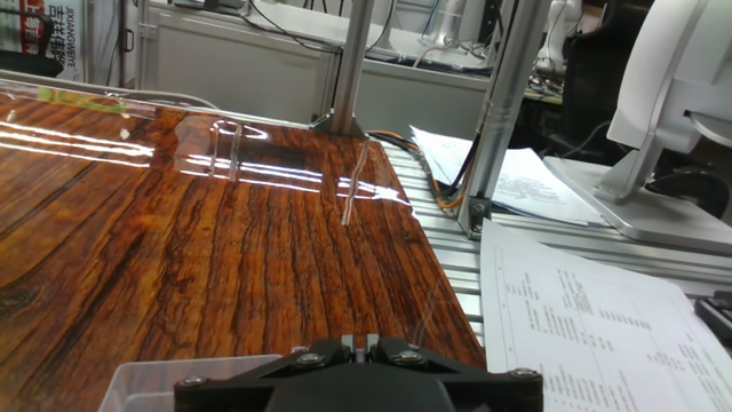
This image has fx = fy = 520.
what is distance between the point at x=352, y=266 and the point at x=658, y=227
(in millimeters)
452 mm

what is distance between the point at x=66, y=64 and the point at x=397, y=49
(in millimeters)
1674 mm

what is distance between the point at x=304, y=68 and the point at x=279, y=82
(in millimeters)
121 mm

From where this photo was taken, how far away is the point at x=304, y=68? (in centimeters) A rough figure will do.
211 cm

